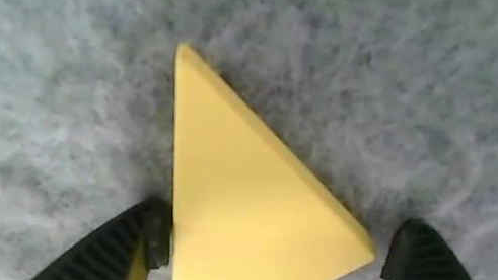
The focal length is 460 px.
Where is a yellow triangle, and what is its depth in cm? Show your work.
Location: (265, 236)
Edges: (173, 201), (339, 203)
Size in the image = sqrt((339 - 173)^2 + (203 - 201)^2) = 166 px
Actual size ≈ 4.0 cm
Depth = focal length * actual size / size in the image = 460 * 4.0 / 166 = 11.1 cm
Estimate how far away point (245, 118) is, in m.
0.10
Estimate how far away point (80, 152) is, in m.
0.11
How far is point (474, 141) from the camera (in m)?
0.10
